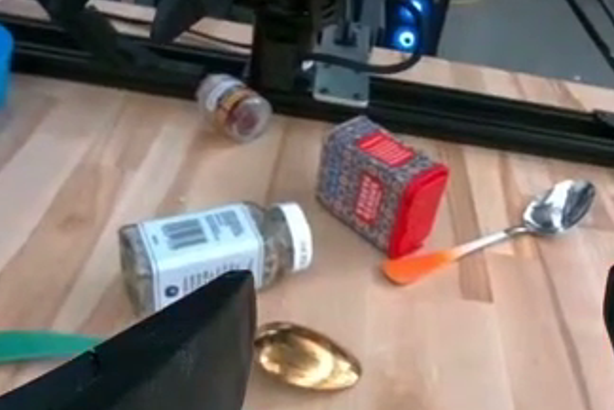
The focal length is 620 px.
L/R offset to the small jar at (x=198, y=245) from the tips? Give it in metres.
Best guess: 0.119 m left.
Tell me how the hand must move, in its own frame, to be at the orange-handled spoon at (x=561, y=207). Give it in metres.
You'd move 0.126 m right, 0.122 m down and 0.359 m forward.
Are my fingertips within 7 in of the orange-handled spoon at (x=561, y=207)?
No.
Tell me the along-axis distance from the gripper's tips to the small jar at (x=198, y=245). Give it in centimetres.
Still 22.4 cm.
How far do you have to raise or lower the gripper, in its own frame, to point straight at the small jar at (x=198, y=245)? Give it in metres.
The TCP, moving up or down in the gripper's frame to center on the small jar at (x=198, y=245), needs to go 0.092 m down.
